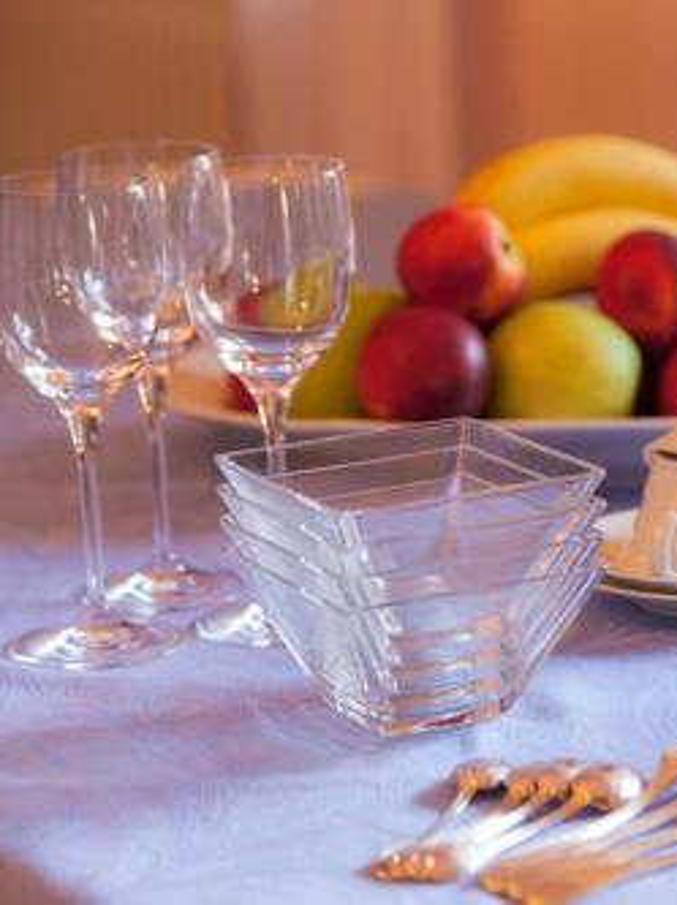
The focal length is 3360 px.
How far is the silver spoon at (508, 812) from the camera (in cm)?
119.4
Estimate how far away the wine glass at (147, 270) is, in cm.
147.3
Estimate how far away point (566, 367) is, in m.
1.70
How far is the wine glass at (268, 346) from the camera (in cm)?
141.9
